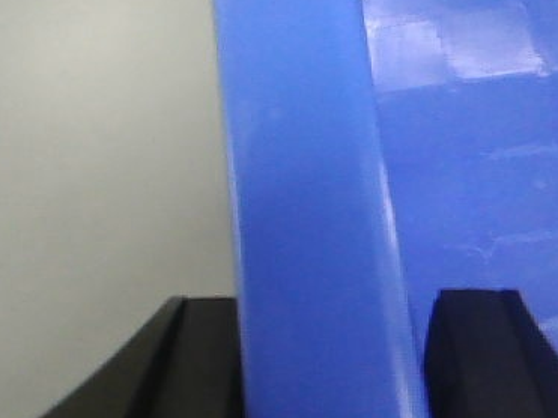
**Question:** Which lies at a shorter distance from the camera: the spot at pixel (354, 81) or the spot at pixel (441, 74)? Return JSON.
**Answer:** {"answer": "spot at pixel (354, 81)"}

**Question:** Where along the depth axis is the spot at pixel (394, 308), counting from the camera, in centimeters? Return JSON.
**Answer:** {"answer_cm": 8.5}

**Question:** In this photo, does the spot at pixel (235, 408) lie less than 19 cm from the point the shot was taken from? Return JSON.
**Answer:** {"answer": true}

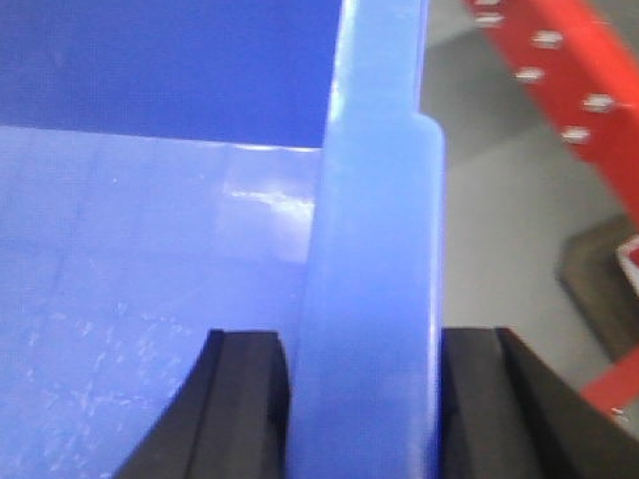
**Question:** Which lies at a shorter distance from the camera: the spot at pixel (388, 279) or the spot at pixel (121, 55)? Return JSON.
**Answer:** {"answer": "spot at pixel (388, 279)"}

**Question:** Where along the depth axis is the spot at pixel (97, 73), counting from the camera, in centimeters? Return JSON.
**Answer:** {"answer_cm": 26.2}

**Question:** In this photo, does the spot at pixel (220, 66) lie less than 40 cm from the point the shot was taken from? Return JSON.
**Answer:** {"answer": true}

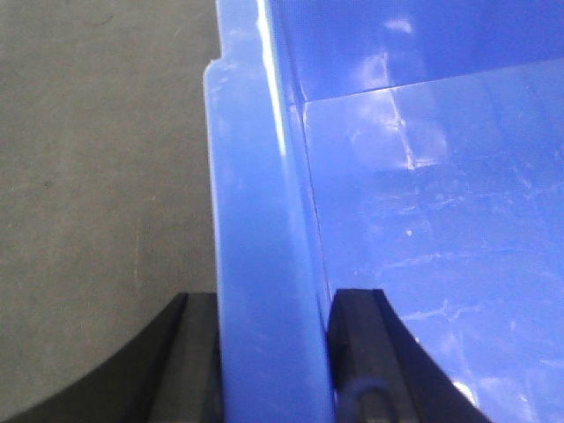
**Question:** Which lies at a shorter distance from the camera: the spot at pixel (288, 389) or the spot at pixel (389, 117)? Return JSON.
**Answer:** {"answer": "spot at pixel (288, 389)"}

**Question:** Where along the depth axis is the spot at pixel (356, 199), counting from the camera, in centimeters? Return JSON.
**Answer:** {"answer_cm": 28.4}

**Question:** In this photo, does the spot at pixel (100, 218) lie less than 60 cm from the point the shot was taken from? Return JSON.
**Answer:** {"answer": true}

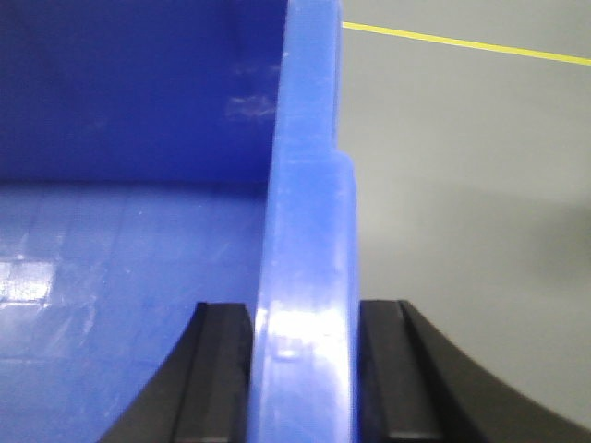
**Question:** Which lies at a shorter distance from the camera: the spot at pixel (146, 125) or the spot at pixel (476, 425)? Return JSON.
**Answer:** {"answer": "spot at pixel (476, 425)"}

**Question:** Where along the depth axis is the spot at pixel (295, 61), counting from the camera, in centimeters? Return JSON.
**Answer:** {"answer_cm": 12.7}

**Question:** In this photo, does the spot at pixel (81, 101) lie less than 10 cm from the point the shot was taken from? Return JSON.
**Answer:** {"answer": false}

